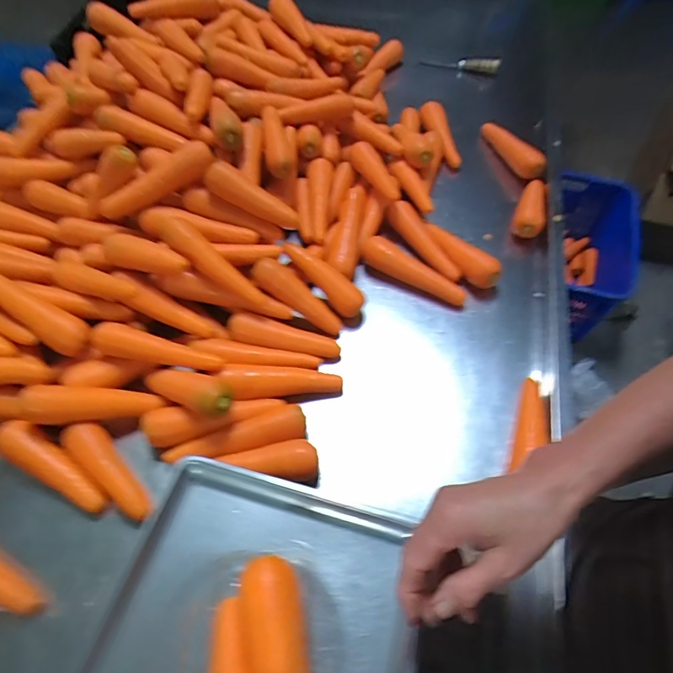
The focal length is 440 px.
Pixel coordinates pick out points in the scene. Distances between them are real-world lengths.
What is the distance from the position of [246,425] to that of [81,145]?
0.526 m

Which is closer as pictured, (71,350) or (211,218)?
(71,350)

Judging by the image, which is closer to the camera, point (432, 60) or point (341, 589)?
point (341, 589)

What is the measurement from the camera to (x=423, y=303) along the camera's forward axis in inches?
26.22

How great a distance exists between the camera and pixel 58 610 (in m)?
0.446

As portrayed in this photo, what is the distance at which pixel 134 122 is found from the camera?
671 mm

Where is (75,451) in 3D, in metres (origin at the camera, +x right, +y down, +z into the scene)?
(-0.304, 0.134, 0.510)

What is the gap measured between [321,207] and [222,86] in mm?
264

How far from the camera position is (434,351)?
2.059 ft

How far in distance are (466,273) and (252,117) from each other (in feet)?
1.470

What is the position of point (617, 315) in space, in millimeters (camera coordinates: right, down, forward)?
(918, -70, 1433)

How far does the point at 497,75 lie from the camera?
1118mm

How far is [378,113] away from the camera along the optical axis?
86.3 centimetres

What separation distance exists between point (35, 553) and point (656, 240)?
210.7 centimetres

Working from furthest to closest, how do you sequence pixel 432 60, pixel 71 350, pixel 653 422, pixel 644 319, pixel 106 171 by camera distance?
pixel 644 319 → pixel 432 60 → pixel 106 171 → pixel 71 350 → pixel 653 422

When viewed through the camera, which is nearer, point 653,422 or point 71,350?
point 653,422

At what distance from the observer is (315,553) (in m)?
0.378

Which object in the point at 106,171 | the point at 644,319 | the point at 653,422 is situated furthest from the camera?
the point at 644,319

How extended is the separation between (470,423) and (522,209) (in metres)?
0.405

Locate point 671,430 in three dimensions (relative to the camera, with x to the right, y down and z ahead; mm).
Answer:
(236, 66, 309)

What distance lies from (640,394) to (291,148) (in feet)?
1.952

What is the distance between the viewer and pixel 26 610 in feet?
1.430

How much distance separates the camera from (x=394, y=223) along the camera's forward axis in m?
0.734
